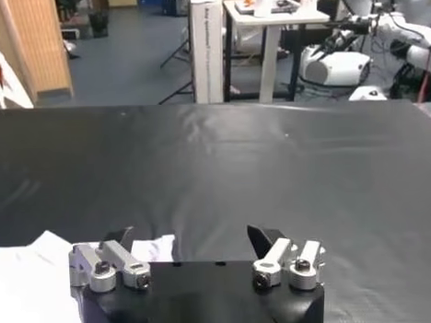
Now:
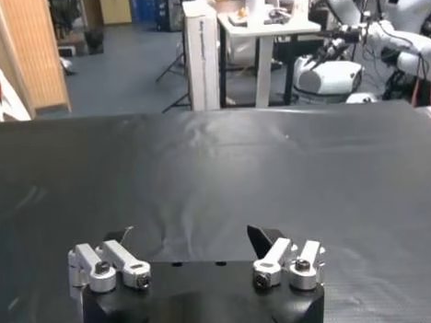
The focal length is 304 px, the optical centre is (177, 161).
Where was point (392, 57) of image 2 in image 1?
[402, 50]
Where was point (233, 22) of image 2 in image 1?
[239, 10]
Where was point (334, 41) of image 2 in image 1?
[343, 32]
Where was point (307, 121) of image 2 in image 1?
[309, 119]
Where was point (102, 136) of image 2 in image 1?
[101, 128]
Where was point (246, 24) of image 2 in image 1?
[253, 12]
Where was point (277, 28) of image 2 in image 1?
[285, 17]
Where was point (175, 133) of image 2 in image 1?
[174, 127]
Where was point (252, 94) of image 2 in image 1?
[257, 84]
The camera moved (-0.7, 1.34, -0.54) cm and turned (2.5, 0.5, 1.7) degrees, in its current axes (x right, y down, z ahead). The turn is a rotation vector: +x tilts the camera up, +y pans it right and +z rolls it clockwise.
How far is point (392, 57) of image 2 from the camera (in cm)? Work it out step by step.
Same point in image 1: (402, 50)
Lens distortion: small
With the camera's turn undone = (402, 50) rotated by (-2.5, -0.5, -1.7) degrees = (391, 59)
Disparity in y = 59 - 57 = 2 px, too small to triangulate
Depth by eye ≈ 162.3 cm
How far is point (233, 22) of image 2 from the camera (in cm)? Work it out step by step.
Same point in image 1: (239, 10)
Lens distortion: small
With the camera's turn undone = (239, 10) rotated by (-2.5, -0.5, -1.7) degrees = (231, 25)
Disparity in y = 25 - 22 = 3 px, too small to triangulate
Depth by eye ≈ 131.2 cm
